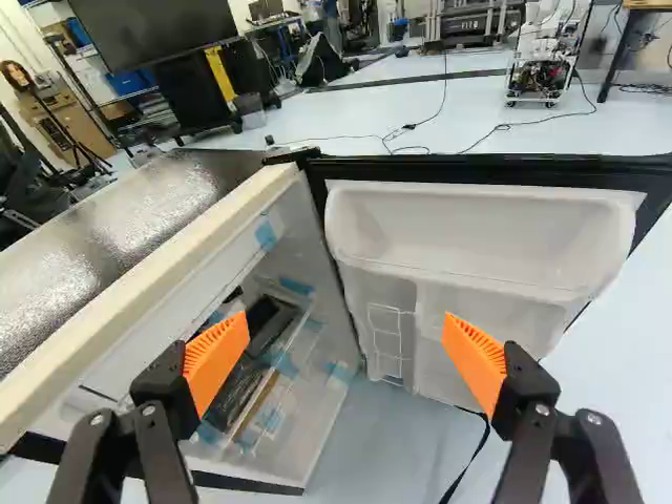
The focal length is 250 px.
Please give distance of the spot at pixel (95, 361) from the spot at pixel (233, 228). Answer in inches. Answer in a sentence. The Euclidean distance from the spot at pixel (95, 361) to the spot at pixel (233, 228) measures 7.5 inches.
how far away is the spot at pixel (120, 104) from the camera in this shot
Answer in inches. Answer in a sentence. The distance between the lens and the spot at pixel (120, 104) is 146.7 inches.
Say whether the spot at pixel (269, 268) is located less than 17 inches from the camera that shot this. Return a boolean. false
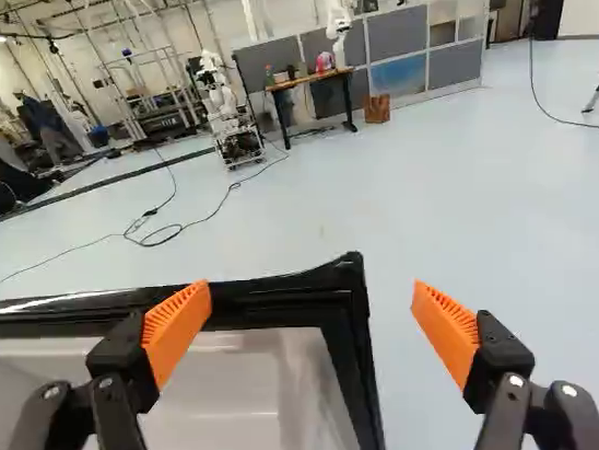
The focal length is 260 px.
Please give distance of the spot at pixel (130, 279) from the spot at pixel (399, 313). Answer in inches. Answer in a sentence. The Euclidean distance from the spot at pixel (130, 279) to the spot at pixel (399, 313) measures 63.3 inches.
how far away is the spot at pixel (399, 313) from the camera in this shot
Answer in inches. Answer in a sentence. The distance between the lens and the spot at pixel (399, 313) is 41.1 inches.
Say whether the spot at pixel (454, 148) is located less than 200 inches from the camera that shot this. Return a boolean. true
